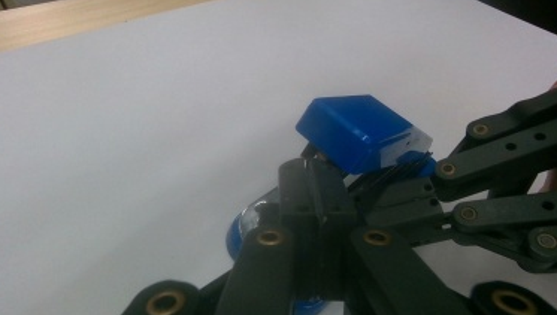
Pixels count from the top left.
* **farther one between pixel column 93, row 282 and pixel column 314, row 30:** Pixel column 314, row 30.
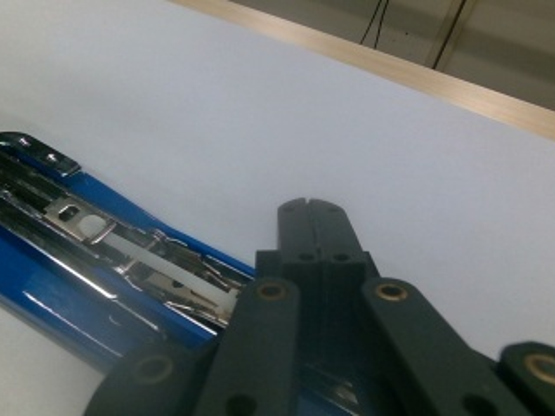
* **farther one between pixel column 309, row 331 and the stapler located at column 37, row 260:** The stapler located at column 37, row 260.
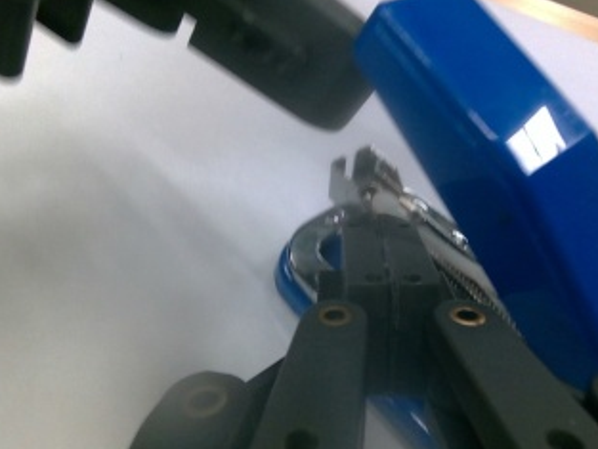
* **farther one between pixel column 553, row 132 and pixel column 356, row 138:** Pixel column 356, row 138.
